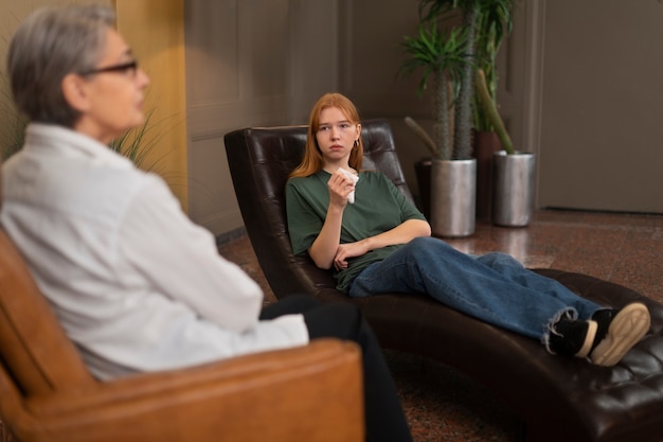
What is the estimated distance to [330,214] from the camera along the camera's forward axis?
283cm

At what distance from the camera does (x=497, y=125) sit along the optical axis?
18.9ft

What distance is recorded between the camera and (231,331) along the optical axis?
1.62m

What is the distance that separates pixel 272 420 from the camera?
1506 millimetres

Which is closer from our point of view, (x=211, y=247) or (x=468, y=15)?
(x=211, y=247)

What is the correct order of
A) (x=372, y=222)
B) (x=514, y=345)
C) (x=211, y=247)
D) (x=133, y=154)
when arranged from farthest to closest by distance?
(x=133, y=154) → (x=372, y=222) → (x=514, y=345) → (x=211, y=247)

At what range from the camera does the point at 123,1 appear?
4.27 meters

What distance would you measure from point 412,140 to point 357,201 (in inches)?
143

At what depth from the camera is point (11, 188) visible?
61.3 inches

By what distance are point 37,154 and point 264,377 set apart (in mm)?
536

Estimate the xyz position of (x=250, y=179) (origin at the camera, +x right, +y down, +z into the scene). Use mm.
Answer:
(-281, -143, 3158)

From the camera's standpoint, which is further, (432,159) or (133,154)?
(432,159)

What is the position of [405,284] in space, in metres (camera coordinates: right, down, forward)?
(0.22, 0.19, 2.74)

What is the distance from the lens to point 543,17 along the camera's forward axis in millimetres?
6242

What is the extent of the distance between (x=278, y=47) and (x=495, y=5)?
4.56 feet

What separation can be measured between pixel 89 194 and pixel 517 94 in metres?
5.25

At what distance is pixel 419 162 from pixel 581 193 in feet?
4.08

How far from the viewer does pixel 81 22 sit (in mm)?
1507

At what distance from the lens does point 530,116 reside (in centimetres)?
635

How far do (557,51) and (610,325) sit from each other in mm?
4297

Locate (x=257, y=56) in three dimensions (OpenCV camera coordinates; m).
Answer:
(-0.45, -1.01, 5.61)

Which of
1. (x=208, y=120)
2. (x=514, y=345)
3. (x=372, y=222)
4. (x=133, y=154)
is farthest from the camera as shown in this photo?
(x=208, y=120)

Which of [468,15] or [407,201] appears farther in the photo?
[468,15]
